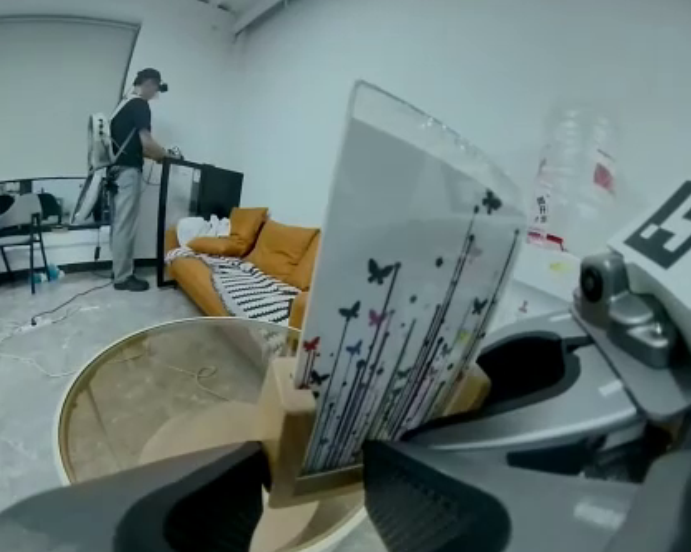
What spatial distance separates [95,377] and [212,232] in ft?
5.30

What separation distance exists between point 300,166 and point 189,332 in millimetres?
1355

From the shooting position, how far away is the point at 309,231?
4.505 ft

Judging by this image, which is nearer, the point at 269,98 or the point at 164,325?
the point at 164,325

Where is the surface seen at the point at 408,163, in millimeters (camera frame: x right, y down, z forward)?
(17, -29, 64)

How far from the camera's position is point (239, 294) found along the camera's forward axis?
3.358ft

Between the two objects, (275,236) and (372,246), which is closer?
(372,246)

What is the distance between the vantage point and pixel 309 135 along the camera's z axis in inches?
60.03

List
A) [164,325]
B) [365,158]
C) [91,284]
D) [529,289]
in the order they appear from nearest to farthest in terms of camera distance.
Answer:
[365,158] < [164,325] < [529,289] < [91,284]

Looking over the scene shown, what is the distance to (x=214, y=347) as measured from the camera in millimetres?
593

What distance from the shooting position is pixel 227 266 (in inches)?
53.51

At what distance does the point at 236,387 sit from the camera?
63.5 centimetres

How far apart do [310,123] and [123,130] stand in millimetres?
1357

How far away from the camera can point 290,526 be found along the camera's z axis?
0.32 metres

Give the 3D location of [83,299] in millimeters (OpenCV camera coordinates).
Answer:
(-1839, 96, 1206)

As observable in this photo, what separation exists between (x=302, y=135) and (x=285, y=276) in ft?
3.19

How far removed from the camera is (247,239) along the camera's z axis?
5.556 feet

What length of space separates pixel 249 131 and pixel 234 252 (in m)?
1.17

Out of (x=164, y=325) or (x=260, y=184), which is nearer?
(x=164, y=325)

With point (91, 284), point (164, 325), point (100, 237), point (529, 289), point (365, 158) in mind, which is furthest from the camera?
point (100, 237)

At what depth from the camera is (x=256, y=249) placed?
1.52 meters

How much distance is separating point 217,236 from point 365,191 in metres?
1.96

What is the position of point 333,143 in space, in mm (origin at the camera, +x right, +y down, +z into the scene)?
(-52, -776, 1408)
